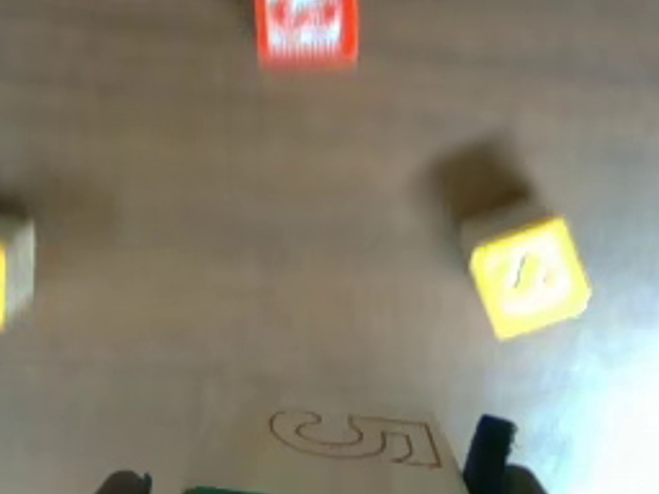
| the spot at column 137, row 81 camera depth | 28 cm |
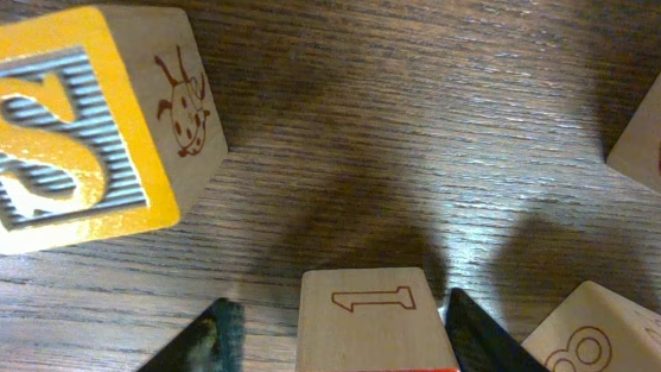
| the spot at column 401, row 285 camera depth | 9 cm |
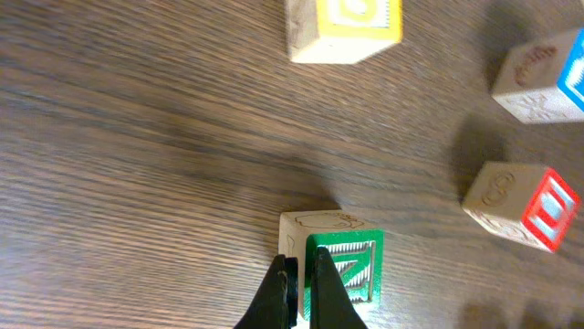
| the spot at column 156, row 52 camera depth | 10 cm |
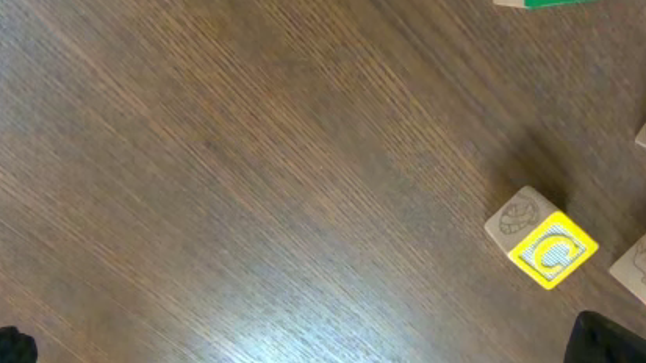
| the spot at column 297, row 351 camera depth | 28 cm |
